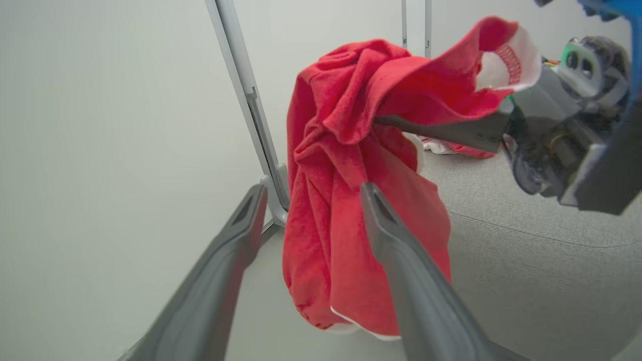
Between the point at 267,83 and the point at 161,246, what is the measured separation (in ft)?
1.700

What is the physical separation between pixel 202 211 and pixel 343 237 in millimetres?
607

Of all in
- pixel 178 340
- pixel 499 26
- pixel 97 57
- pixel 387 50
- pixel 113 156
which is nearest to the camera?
pixel 178 340

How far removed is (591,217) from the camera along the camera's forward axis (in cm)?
29.0

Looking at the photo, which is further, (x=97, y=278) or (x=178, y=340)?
(x=97, y=278)

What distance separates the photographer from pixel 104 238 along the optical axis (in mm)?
479

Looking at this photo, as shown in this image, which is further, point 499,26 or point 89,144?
point 89,144

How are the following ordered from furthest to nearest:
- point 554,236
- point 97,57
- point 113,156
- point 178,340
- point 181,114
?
point 181,114 → point 113,156 → point 97,57 → point 554,236 → point 178,340

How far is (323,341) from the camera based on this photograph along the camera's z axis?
556 millimetres

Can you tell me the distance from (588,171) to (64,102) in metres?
0.638

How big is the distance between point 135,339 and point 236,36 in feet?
2.560

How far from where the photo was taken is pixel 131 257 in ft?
1.716

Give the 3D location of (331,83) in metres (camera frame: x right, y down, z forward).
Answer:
(0.005, -0.045, 0.125)

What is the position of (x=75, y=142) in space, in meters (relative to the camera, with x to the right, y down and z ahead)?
(-0.440, -0.052, 0.421)

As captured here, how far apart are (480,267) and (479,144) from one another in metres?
0.296

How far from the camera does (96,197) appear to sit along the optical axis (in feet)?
1.500

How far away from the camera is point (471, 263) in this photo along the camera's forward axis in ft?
1.142

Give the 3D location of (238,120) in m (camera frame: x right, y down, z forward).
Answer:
(-0.228, -0.143, 0.682)

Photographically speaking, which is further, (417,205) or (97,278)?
(97,278)

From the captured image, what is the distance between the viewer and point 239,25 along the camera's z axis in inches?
24.89

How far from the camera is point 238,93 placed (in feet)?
2.183

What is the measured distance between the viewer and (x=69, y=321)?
0.447m

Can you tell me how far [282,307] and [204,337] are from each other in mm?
680
